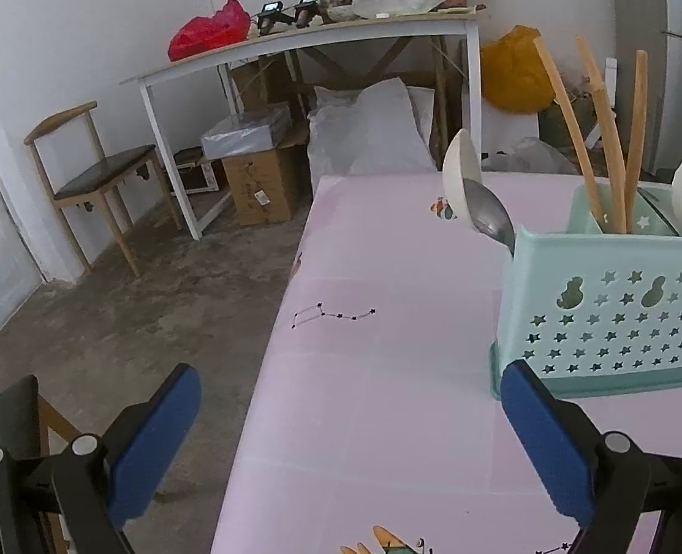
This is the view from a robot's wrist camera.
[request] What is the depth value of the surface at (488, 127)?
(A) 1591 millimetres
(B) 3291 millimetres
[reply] (A)
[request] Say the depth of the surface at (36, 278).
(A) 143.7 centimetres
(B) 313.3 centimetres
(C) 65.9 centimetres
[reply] (A)
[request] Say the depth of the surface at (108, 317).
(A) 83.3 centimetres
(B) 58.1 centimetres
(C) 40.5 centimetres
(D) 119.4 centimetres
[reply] (D)
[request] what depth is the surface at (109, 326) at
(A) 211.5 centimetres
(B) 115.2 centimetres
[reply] (B)
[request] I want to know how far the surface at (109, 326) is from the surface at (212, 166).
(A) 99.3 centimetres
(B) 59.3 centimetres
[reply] (A)
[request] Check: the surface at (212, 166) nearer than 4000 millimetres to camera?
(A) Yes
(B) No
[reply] (A)
